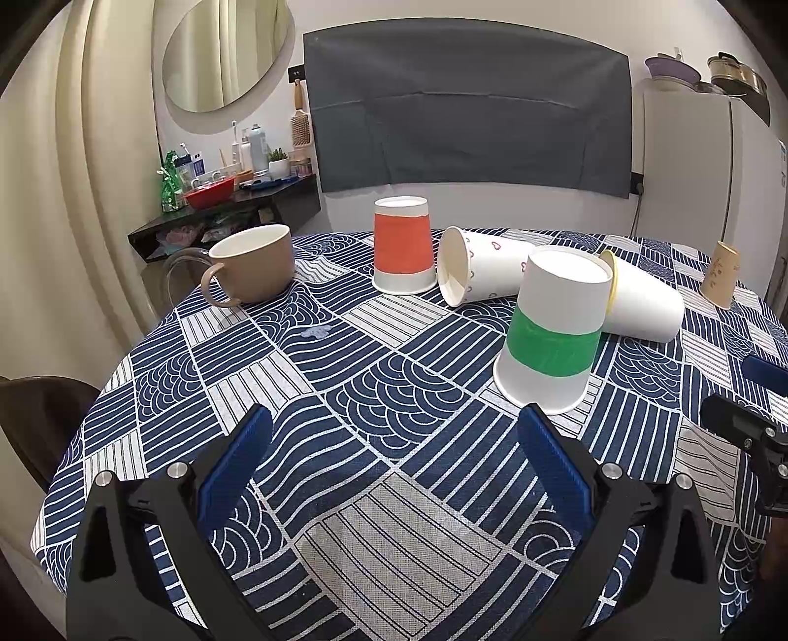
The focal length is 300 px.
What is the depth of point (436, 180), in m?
0.91
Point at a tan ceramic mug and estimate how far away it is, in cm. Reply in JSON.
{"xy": [253, 264], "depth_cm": 28.3}
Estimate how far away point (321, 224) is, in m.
1.01
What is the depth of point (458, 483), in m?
0.14
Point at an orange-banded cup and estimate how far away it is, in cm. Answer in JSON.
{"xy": [402, 245], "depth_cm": 29.0}
